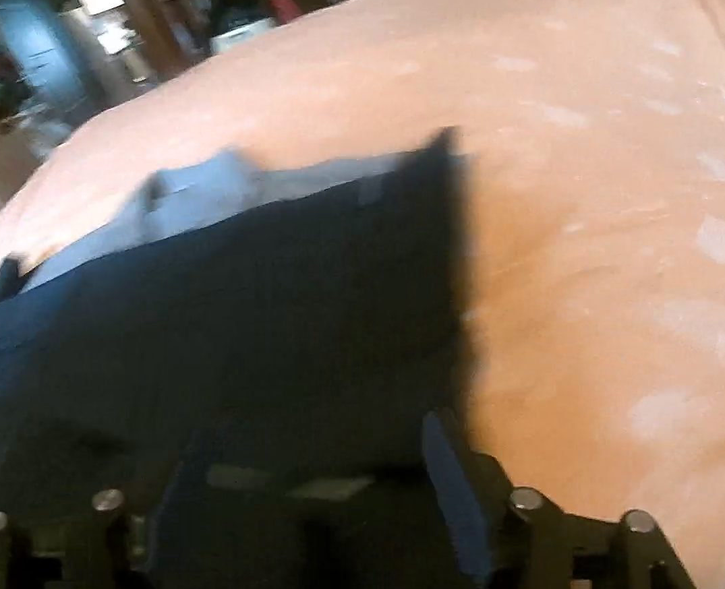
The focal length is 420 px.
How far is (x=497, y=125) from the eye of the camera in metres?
0.298

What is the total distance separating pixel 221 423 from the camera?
188mm

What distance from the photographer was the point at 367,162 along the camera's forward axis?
0.311m

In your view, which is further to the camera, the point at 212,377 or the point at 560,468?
the point at 212,377

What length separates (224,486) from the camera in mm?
161

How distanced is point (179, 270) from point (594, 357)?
0.863 ft

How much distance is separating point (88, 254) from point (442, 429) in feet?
1.329

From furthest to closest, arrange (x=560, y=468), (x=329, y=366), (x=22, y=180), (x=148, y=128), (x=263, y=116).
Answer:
(x=22, y=180) > (x=148, y=128) > (x=263, y=116) > (x=329, y=366) > (x=560, y=468)

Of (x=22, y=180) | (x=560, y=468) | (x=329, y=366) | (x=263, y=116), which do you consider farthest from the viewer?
(x=22, y=180)

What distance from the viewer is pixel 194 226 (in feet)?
1.044

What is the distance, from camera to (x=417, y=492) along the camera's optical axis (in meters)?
0.143

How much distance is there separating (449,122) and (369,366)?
23.3 centimetres

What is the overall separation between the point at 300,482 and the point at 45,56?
280.2 cm

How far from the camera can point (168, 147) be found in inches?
20.52

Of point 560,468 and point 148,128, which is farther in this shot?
point 148,128

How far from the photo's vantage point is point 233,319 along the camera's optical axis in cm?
23.3

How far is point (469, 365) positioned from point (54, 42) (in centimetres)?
298.6

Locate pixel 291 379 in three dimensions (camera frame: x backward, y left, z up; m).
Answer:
(-0.195, 0.034, -0.040)

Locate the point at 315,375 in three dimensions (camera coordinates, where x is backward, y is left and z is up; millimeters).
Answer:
(-192, 22, -38)

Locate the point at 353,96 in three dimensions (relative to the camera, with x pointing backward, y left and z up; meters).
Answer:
(-0.424, 0.005, 0.218)

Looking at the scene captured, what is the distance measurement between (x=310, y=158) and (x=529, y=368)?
0.882ft

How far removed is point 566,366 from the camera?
16.3 cm
